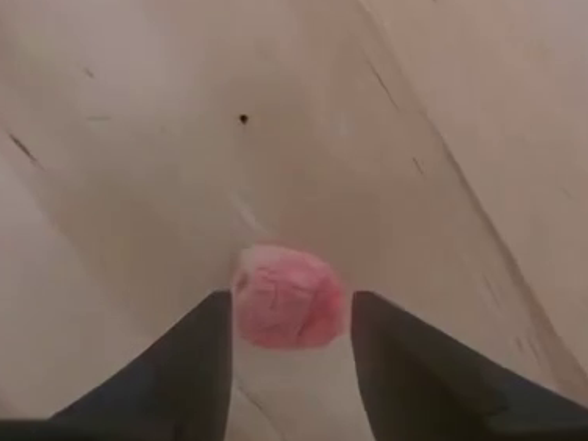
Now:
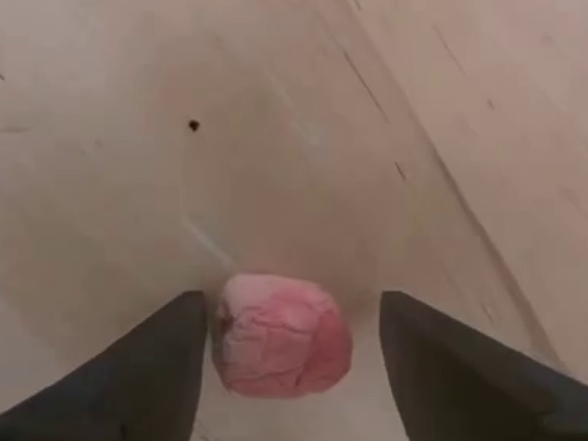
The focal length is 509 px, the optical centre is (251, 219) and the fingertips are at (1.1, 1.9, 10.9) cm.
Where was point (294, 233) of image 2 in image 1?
[322, 212]
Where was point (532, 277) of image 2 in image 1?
[530, 259]
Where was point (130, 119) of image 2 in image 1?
[192, 113]
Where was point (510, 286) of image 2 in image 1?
[511, 266]
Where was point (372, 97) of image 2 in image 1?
[393, 102]
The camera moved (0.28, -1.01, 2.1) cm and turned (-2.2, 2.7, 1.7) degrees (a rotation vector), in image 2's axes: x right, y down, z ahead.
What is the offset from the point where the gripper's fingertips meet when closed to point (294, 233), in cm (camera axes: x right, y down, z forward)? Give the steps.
Match in image 1: (322, 212)
Lens distortion: small
With the camera's turn undone = (322, 212) rotated by (2.2, -2.7, -1.7) degrees = (297, 191)
Parallax in y = 191 - 233 = -42 px
Pixels from centre = 191 - 219 = -28 px
Depth = (focal length * move down - pixels from centre * move ahead) / parallax = (509 * (-1.01) - (-28) * 2.1) / (-42) = (-514.09 - (-58.8)) / (-42) = -455.29 / (-42) = 10.8 cm
Right of the camera = (x - centre x) * depth / focal length = (294 - 251) * 10.8 / 509 = 0.9 cm
Down from the camera = (y - centre y) * depth / focal length = (233 - 219) * 10.8 / 509 = 0.3 cm
Offset = (right, down, depth) - fingertips = (0.9, 0.3, 10.8) - (1.1, 1.9, 10.9) = (-0.2, -1.6, -0.1) cm
Would closing now pinch that exact spot? maybe
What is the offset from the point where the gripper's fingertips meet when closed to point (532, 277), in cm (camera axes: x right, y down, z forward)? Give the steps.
Match in image 1: (530, 259)
Lens distortion: small
With the camera's turn undone = (530, 259) rotated by (2.2, -2.7, -1.7) degrees = (500, 231)
Parallax in y = 231 - 277 = -46 px
Pixels from centre = 231 - 219 = 12 px
Depth = (focal length * move down - pixels from centre * move ahead) / parallax = (509 * (-1.01) - 12 * 2.1) / (-46) = (-514.09 - 25.2) / (-46) = -539.29 / (-46) = 11.7 cm
Right of the camera = (x - centre x) * depth / focal length = (532 - 251) * 11.7 / 509 = 6.5 cm
Down from the camera = (y - centre y) * depth / focal length = (277 - 219) * 11.7 / 509 = 1.3 cm
Offset = (right, down, depth) - fingertips = (6.5, 1.3, 11.7) - (1.1, 1.9, 10.9) = (5.4, -0.6, 0.8) cm
Would closing now pinch that exact spot? no
